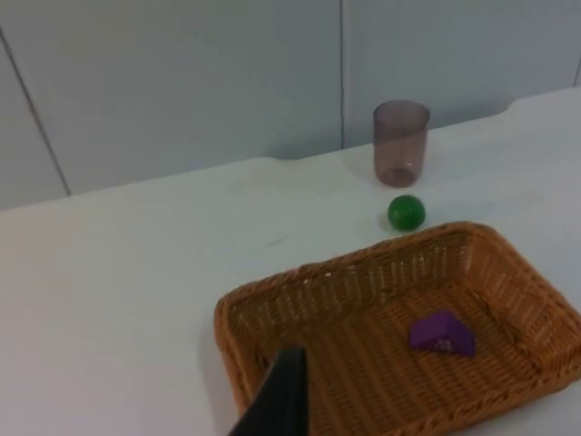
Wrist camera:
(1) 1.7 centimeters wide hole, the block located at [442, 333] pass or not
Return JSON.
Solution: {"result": false}
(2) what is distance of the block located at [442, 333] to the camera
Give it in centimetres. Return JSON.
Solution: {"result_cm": 51.8}
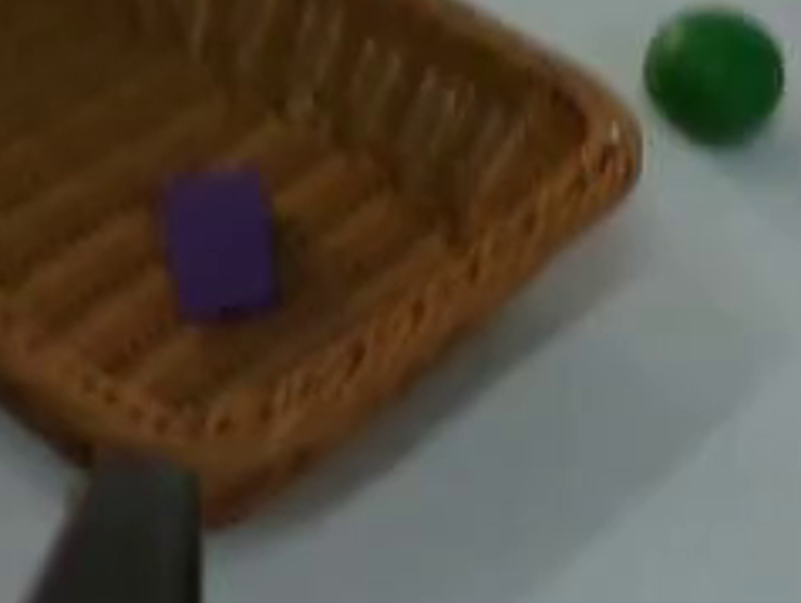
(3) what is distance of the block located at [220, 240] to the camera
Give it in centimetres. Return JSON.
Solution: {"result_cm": 59.3}
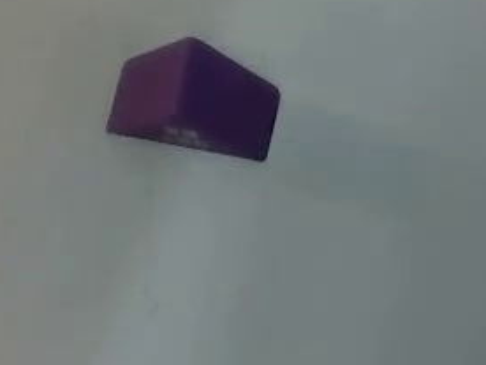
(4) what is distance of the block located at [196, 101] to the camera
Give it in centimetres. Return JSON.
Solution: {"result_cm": 36.0}
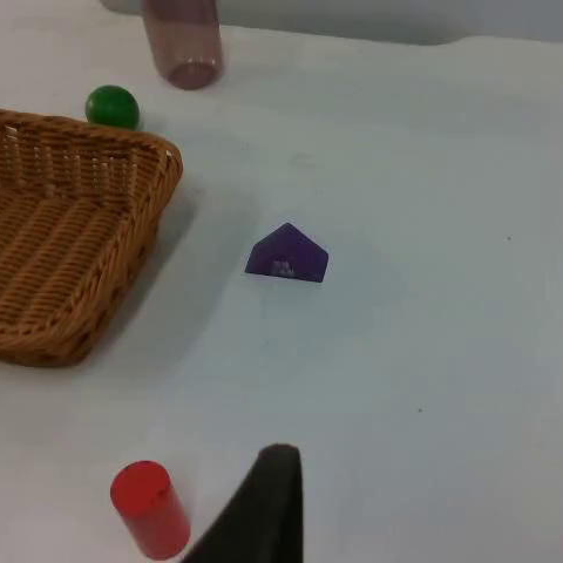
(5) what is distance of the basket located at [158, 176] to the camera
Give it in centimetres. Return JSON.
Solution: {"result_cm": 49.5}
